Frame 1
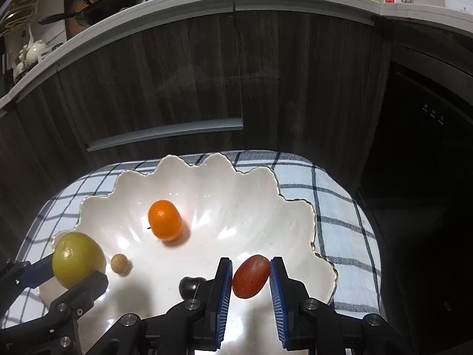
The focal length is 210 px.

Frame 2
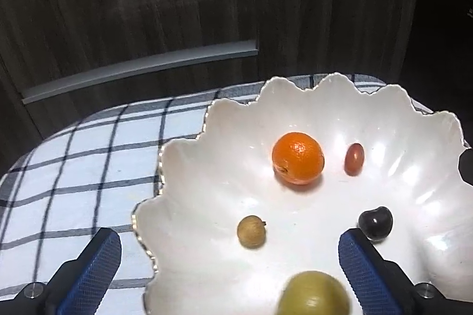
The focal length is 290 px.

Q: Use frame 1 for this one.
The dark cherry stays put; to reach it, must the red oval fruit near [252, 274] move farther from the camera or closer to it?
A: farther
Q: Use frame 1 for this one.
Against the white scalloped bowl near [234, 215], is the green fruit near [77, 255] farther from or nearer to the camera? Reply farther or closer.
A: closer
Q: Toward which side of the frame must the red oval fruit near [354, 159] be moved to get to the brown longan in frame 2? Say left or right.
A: left
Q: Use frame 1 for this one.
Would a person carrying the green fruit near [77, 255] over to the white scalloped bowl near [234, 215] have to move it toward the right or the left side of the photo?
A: right
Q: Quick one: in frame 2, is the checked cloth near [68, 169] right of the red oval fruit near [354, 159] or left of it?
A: left
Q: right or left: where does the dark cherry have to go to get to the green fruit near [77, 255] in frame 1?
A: left
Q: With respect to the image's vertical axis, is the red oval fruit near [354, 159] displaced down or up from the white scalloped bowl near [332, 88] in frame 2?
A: down
